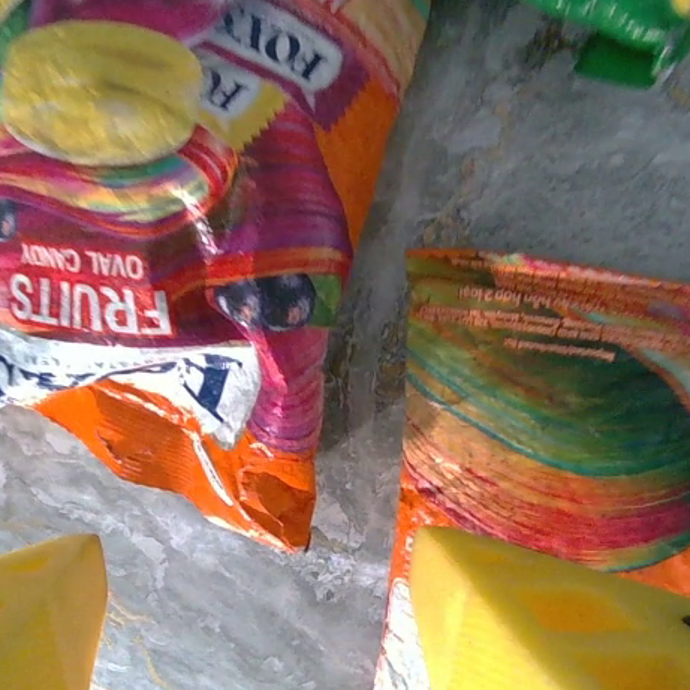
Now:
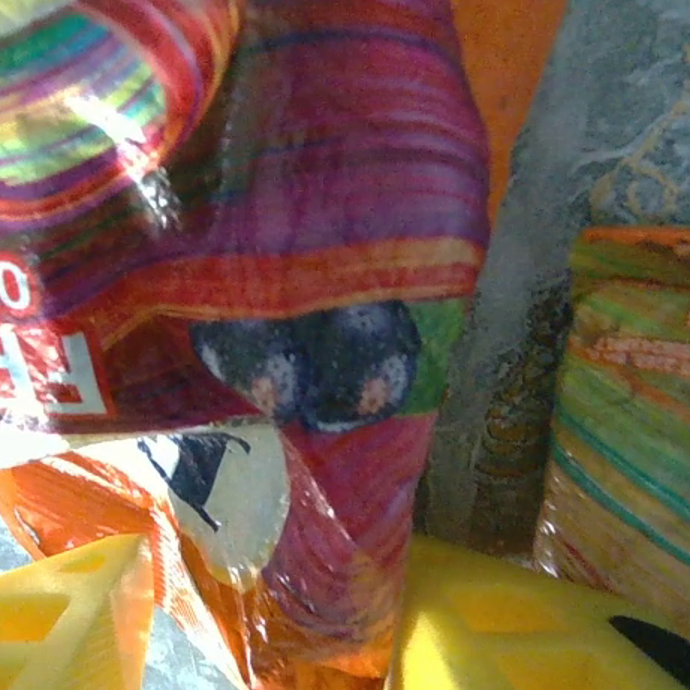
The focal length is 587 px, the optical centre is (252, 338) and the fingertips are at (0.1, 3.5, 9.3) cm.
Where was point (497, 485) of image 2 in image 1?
[386, 403]
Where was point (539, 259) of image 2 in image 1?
[399, 269]
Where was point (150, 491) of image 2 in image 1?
[183, 411]
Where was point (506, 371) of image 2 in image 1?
[387, 333]
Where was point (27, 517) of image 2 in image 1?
[103, 433]
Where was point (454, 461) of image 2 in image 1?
[362, 389]
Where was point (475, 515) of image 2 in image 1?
[375, 422]
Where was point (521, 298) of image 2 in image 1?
[392, 291]
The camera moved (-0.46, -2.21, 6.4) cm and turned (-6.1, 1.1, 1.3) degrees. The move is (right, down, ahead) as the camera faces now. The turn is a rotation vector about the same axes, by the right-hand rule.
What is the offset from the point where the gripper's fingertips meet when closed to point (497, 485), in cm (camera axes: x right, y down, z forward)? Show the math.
Match in image 1: (386, 403)
Lens distortion: small
Corrected for the turn = (386, 403) rotated by (6.1, -1.1, -1.3) degrees = (374, 337)
Parallax in y = 337 - 485 = -148 px
Pixels from centre = 337 - 338 = -1 px
Depth = (focal length × move down - pixels from centre × move ahead) / parallax = (587 × (-2.21) - (-1) × 6.4) / (-148) = (-1297.27 - (-6.4)) / (-148) = -1290.87 / (-148) = 8.7 cm
Right of the camera = (x - centre x) × depth / focal length = (497 - 252) × 8.7 / 587 = 3.6 cm
Down from the camera = (y - centre y) × depth / focal length = (485 - 338) × 8.7 / 587 = 2.2 cm
Offset = (right, down, depth) - fingertips = (3.6, 2.2, 8.7) - (0.1, 3.5, 9.3) = (3.5, -1.3, -0.6) cm
If I closed now, would that point be between the fingertips? maybe
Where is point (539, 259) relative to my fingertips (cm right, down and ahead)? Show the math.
Match in image 1: (399, 269)
Lens distortion: small
Corrected for the turn = (399, 269) rotated by (6.1, -1.1, -1.3) degrees = (387, 202)
Parallax in x = 387 - 539 = -152 px
Pixels from centre = 387 - 252 = 135 px
Depth = (focal length × move right - pixels from centre × move ahead) / parallax = (587 × (-0.46) - 135 × 6.4) / (-152) = (-270.02 - 864) / (-152) = -1134.02 / (-152) = 7.5 cm
Right of the camera = (x - centre x) × depth / focal length = (539 - 252) × 7.5 / 587 = 3.7 cm
Down from the camera = (y - centre y) × depth / focal length = (259 - 338) × 7.5 / 587 = -1.0 cm
Offset = (right, down, depth) - fingertips = (3.7, -1.0, 7.5) - (0.1, 3.5, 9.3) = (3.6, -4.5, -1.8) cm
If I closed now, would that point be between the fingertips? no
